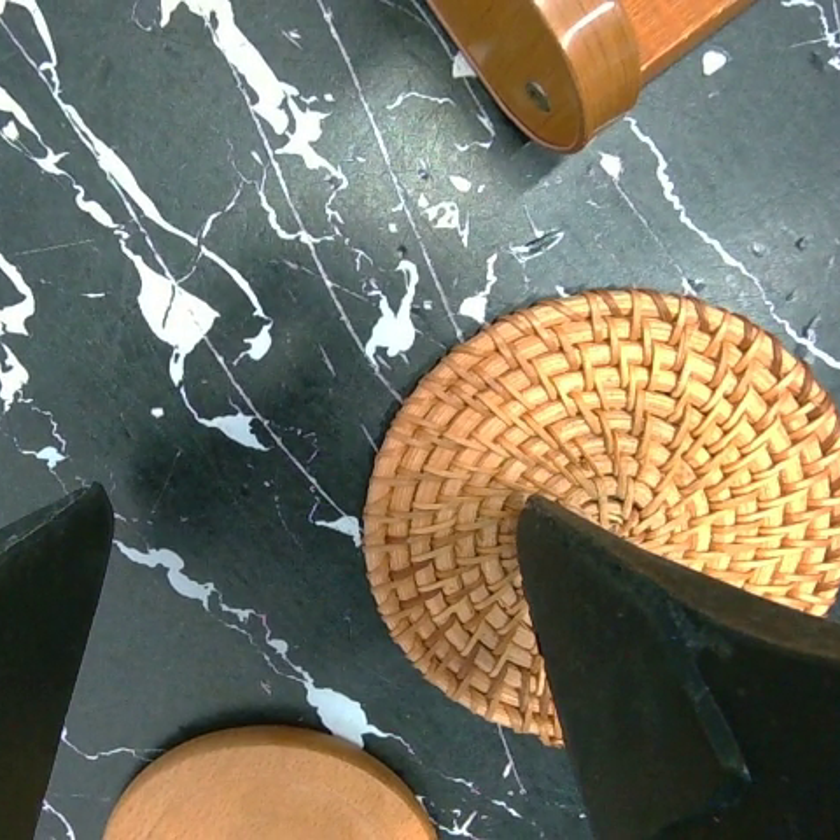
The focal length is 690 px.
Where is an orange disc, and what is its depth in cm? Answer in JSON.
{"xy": [266, 783], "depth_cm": 17.0}
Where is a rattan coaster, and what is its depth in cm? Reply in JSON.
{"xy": [643, 410], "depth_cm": 14.4}
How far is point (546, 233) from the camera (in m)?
0.145
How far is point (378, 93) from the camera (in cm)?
14.1
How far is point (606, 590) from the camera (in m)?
0.103
